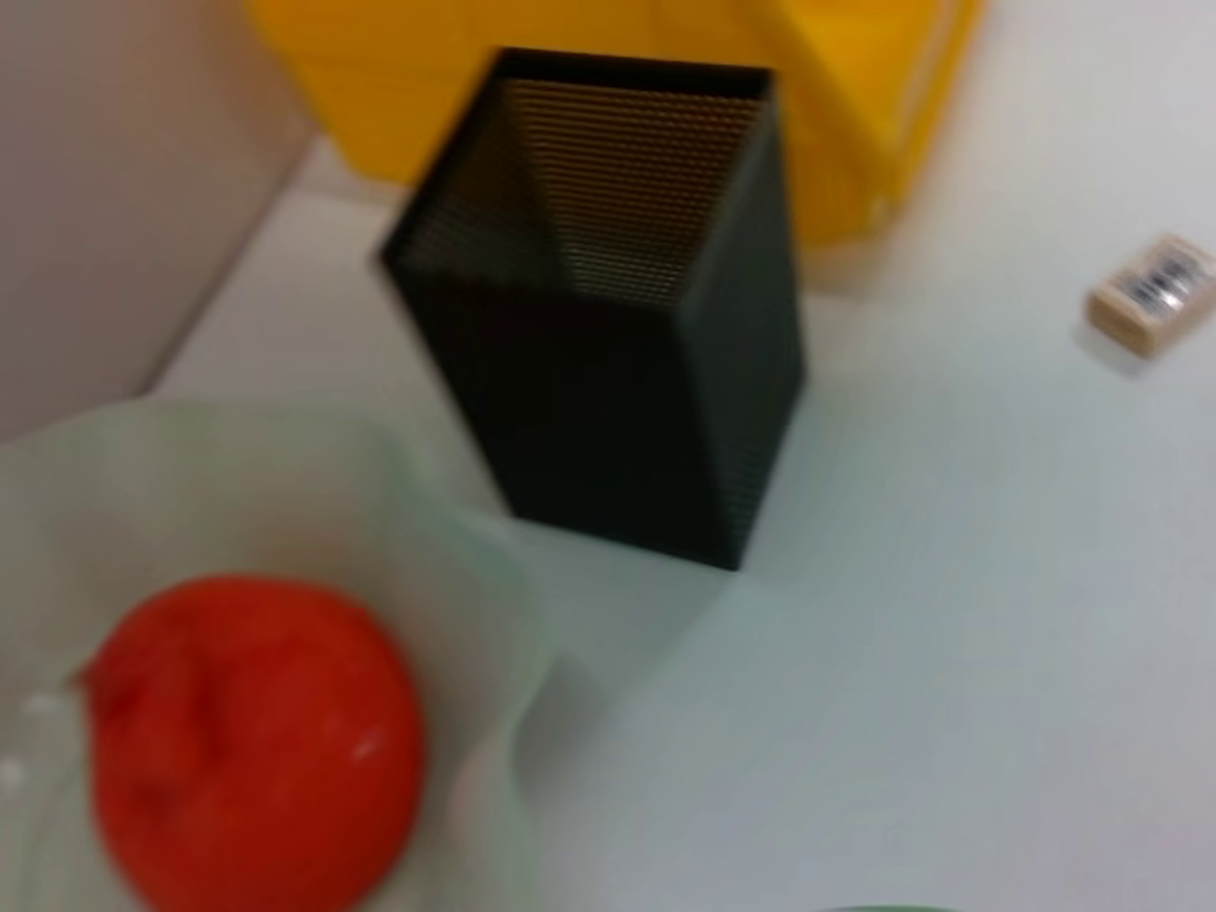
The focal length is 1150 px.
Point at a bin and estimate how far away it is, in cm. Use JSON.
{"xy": [622, 67], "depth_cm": 28.6}
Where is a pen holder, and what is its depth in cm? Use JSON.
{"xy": [608, 322], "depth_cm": 24.6}
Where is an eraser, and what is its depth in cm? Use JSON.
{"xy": [1154, 297], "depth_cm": 33.5}
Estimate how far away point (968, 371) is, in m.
0.346
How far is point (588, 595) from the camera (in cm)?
32.7
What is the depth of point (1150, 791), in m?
0.267
